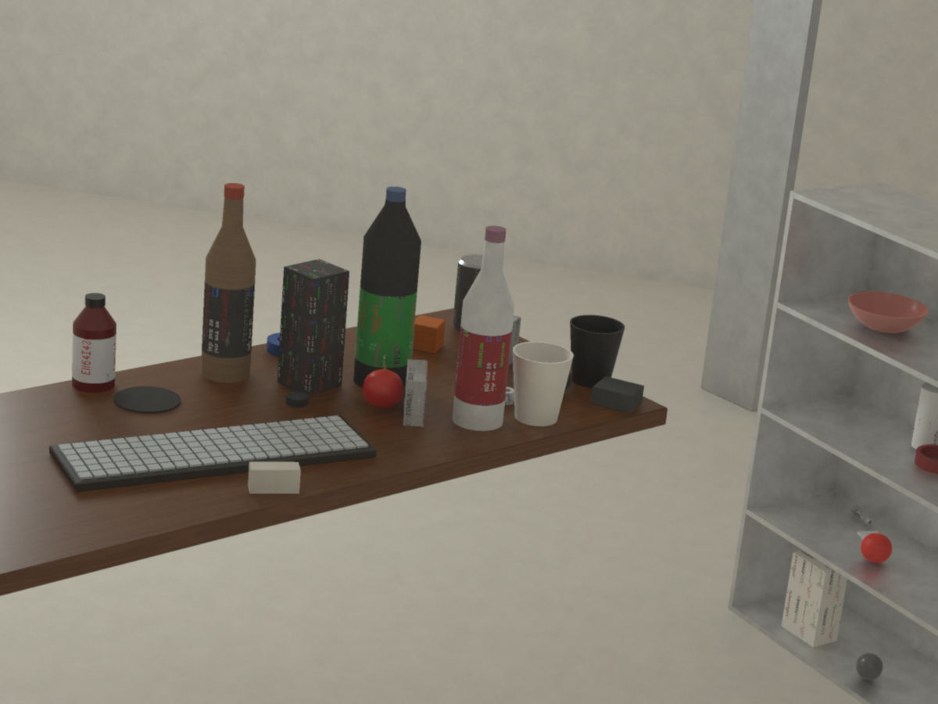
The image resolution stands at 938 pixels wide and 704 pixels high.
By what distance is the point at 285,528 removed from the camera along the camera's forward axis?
14.254 feet

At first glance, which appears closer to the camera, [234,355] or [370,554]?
[234,355]

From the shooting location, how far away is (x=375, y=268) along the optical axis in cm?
294.7

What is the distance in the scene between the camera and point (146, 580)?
159.85 inches

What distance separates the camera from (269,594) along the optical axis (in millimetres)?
4050

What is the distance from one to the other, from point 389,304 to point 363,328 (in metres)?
0.06

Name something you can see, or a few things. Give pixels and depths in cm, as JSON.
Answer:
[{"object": "bottle", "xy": [485, 342], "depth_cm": 285.2}, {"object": "box", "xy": [617, 394], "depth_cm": 301.6}]

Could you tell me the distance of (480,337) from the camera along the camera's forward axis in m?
2.85

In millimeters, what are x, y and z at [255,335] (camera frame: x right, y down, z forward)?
(-597, -47, 5474)

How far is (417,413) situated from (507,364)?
152 mm

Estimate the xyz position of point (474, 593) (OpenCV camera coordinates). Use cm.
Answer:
(1.1, 50.9, 413.3)

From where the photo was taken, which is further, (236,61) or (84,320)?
(236,61)

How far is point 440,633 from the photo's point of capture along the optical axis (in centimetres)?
395.4

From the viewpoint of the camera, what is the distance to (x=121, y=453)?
2.68 metres

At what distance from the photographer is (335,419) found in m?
2.85

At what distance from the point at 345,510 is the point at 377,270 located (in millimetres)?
1595

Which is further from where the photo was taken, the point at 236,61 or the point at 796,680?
the point at 236,61

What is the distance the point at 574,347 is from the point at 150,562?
4.640 feet
